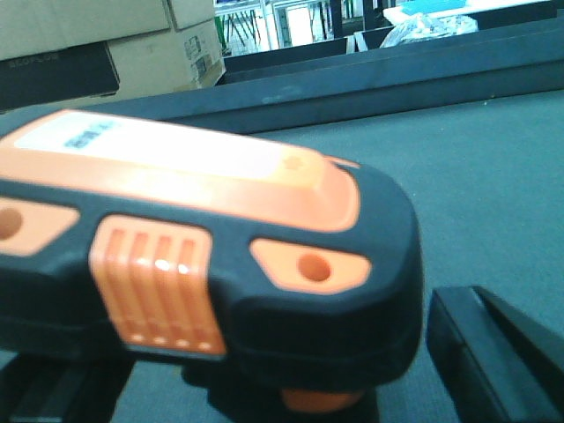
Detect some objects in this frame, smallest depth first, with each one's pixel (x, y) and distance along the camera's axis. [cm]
1. cardboard box: [78, 53]; 68.2 cm
2. clear plastic bag: [421, 26]; 131.8 cm

